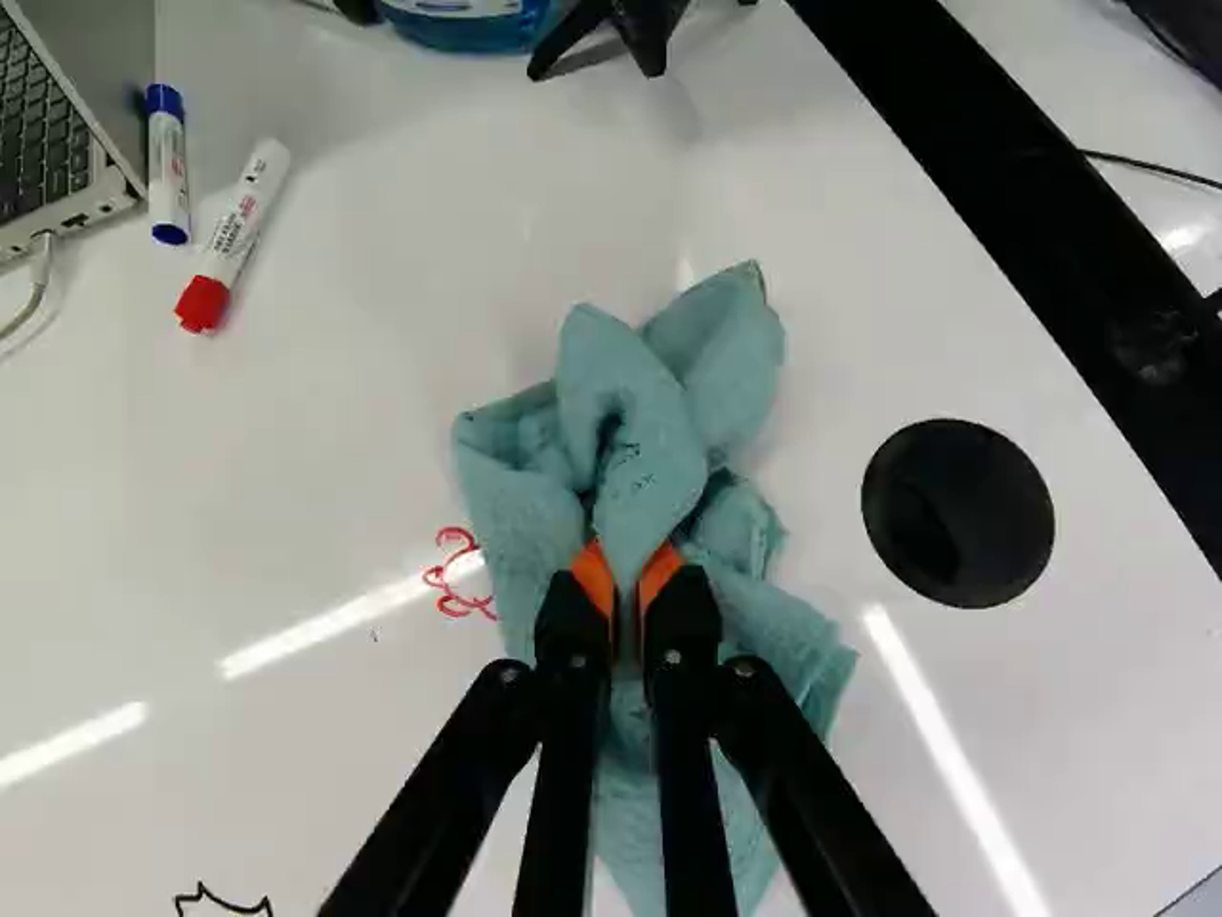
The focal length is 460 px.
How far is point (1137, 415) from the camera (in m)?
0.239
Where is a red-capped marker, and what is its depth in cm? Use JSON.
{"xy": [239, 230], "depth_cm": 25.0}
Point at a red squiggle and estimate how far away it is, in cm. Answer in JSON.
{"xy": [461, 604], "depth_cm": 21.5}
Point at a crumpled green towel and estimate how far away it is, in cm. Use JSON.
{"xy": [526, 505], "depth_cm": 18.3}
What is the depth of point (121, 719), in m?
0.208
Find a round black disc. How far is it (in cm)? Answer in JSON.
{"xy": [955, 512], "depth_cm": 21.5}
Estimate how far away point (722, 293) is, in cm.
18.9
